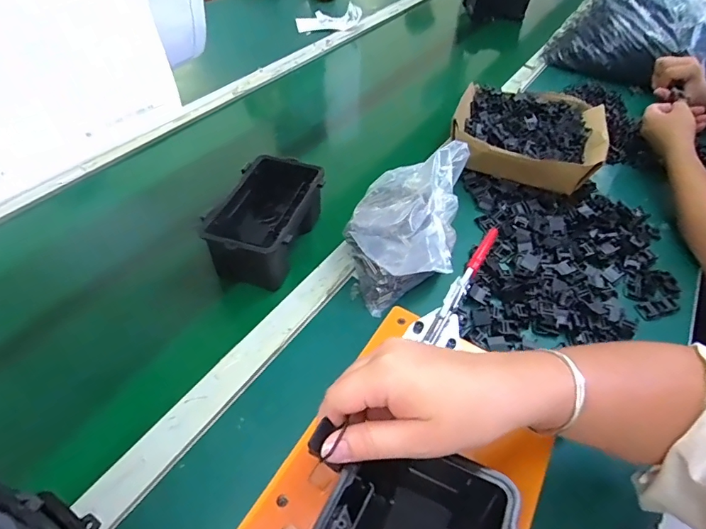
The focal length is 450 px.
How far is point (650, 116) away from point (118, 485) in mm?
895

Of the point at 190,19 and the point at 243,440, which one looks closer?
the point at 190,19

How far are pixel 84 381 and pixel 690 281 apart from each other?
2.661 feet

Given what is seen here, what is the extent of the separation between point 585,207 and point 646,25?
504mm

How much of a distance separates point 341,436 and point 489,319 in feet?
1.05

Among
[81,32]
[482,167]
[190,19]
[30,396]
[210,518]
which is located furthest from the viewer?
[482,167]

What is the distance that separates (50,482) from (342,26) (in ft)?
3.51

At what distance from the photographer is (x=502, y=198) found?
0.67 metres

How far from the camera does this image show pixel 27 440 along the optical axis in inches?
19.86

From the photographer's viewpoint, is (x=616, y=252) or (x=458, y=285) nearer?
(x=458, y=285)

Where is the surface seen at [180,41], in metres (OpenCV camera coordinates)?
(-0.106, -0.139, 0.282)

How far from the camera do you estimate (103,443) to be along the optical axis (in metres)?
0.56

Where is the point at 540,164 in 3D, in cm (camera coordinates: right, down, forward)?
(27.2, -14.5, 62.7)

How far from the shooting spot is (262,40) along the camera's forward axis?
1347mm

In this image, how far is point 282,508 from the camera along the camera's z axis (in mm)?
306

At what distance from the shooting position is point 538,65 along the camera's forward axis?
963 millimetres

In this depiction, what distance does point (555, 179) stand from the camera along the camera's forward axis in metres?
0.65

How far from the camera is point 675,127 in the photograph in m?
0.69

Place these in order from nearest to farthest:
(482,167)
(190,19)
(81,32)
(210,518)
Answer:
(81,32) < (190,19) < (210,518) < (482,167)

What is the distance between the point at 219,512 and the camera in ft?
1.34

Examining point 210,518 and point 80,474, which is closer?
point 210,518

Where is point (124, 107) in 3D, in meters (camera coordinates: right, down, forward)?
(-0.129, -0.090, 0.260)

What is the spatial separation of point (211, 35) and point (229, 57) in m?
0.07
